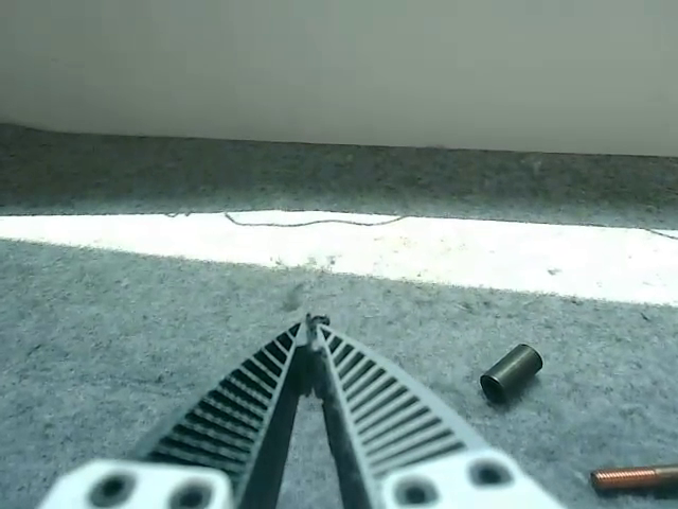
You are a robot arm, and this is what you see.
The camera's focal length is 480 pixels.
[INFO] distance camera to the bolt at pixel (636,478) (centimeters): 23
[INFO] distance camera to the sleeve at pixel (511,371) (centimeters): 26
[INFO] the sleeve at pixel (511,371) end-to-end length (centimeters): 4
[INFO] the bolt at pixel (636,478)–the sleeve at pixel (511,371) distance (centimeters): 7
